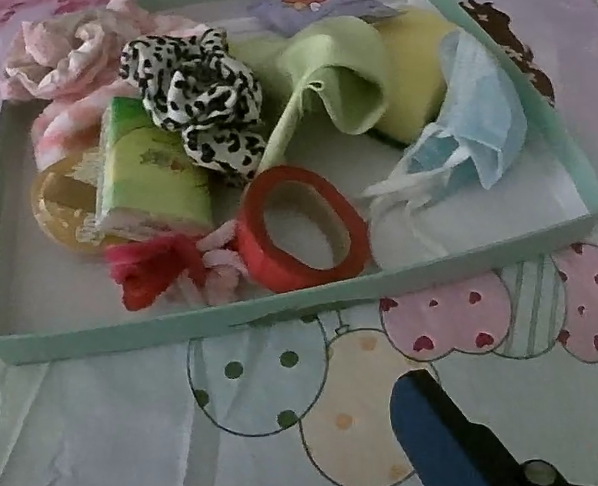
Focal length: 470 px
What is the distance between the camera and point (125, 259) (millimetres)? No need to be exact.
Approximately 167 mm.

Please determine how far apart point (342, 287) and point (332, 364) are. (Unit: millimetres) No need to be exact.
Approximately 33 mm.

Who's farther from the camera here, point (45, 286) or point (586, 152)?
Point (586, 152).

